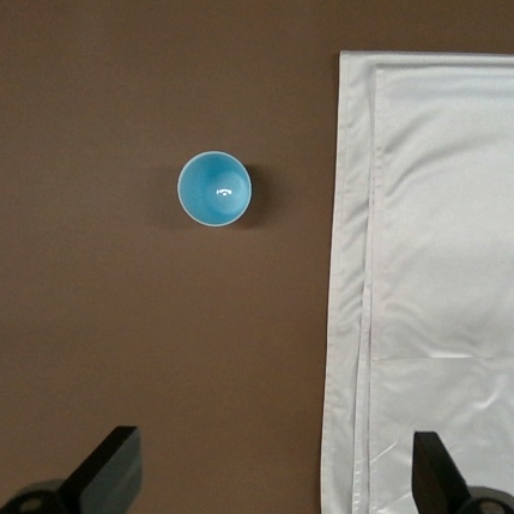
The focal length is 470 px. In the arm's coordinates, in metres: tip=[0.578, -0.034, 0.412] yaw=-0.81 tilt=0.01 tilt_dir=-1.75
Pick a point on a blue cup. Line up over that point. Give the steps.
Blue cup: pixel (215, 187)
Going straight down, the gripper lands at: (296, 295)
Offset right in the image ≈ -0.094 m
Offset up in the image ≈ 0.131 m
Image right, in the arm's axes = (cos(yaw), sin(yaw)) = (cos(-0.81), sin(-0.81)) = (0.689, -0.724)
Image up, in the arm's axes = (-sin(yaw), cos(yaw)) = (0.724, 0.689)
Move = offset right · image right + offset up · image up = -0.094 · (0.689, -0.724) + 0.131 · (0.724, 0.689) = (0.030, 0.158) m
Target = tip + move = (0.578, -0.034) + (0.030, 0.158) = (0.608, 0.124) m
Length of the move = √(0.030² + 0.158²) = 0.161 m
Lined up already (within 0.02 m)? 0.161 ≥ 0.02, so no
